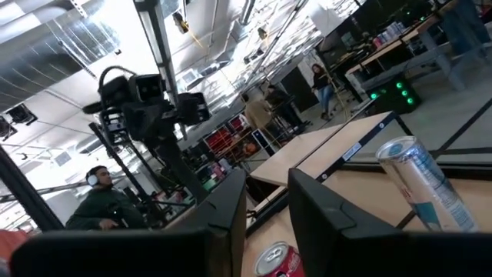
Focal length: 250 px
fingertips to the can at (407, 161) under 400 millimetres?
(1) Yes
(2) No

(1)

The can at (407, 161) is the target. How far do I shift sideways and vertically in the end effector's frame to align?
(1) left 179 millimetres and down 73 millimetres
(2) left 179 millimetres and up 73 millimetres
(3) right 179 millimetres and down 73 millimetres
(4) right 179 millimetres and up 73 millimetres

(3)

